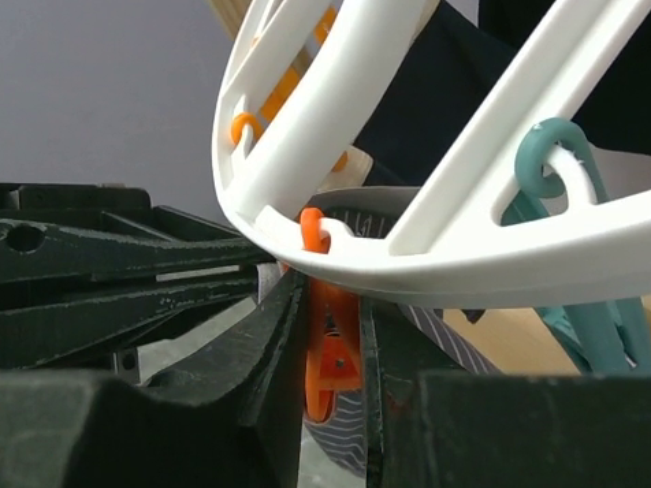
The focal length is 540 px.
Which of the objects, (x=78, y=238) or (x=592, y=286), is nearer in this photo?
(x=592, y=286)

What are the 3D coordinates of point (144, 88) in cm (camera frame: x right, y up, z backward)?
(-24.2, 20.9, -71.8)

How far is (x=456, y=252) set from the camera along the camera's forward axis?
3.99 inches

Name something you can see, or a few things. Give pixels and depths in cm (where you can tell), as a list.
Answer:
- orange clothespin [331,334]: 14.2 cm
- hanger [521,260]

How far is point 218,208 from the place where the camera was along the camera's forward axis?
856 millimetres

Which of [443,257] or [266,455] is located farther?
[443,257]

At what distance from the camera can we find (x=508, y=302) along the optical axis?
0.331 ft

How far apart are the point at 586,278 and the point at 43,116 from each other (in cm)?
71.9

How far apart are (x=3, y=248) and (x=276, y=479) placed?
0.113m

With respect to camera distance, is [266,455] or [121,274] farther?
[121,274]

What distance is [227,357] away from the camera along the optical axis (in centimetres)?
8.6

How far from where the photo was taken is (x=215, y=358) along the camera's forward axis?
86 millimetres

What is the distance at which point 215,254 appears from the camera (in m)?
0.164

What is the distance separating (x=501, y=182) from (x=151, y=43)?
0.696m

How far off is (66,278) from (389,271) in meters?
0.100

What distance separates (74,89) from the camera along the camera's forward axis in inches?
26.49

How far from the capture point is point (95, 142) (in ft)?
2.345

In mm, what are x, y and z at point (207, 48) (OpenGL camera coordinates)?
(-164, 272, -740)
